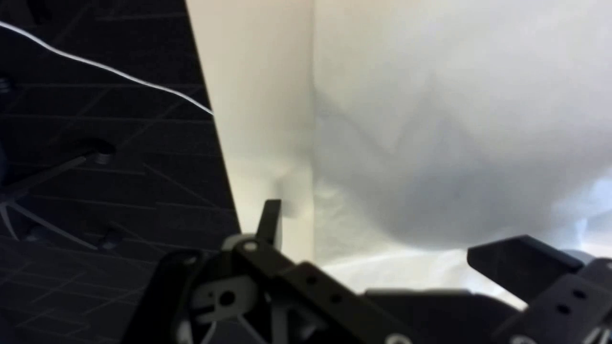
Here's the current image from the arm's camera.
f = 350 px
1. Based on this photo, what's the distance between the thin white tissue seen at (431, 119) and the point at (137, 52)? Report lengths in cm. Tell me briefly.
Best guess: 100.9cm.
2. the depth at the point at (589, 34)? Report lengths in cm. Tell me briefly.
The point at (589, 34) sits about 11.7cm away.
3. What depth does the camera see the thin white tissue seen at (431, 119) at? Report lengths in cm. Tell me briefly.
About 13.9cm from the camera.
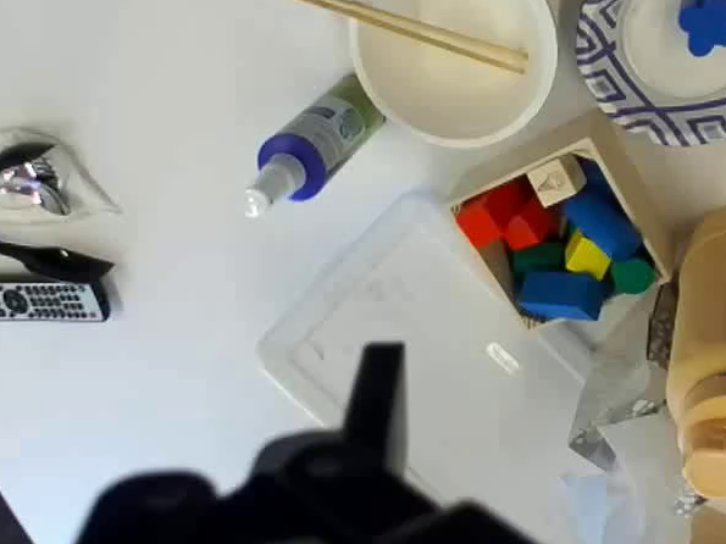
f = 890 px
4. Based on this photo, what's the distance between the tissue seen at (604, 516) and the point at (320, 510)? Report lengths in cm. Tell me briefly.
Best guess: 56.9cm.
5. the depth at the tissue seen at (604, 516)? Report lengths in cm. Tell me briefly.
The tissue seen at (604, 516) sits about 62.7cm away.
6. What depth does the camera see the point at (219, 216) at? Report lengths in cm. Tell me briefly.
About 86.8cm from the camera.
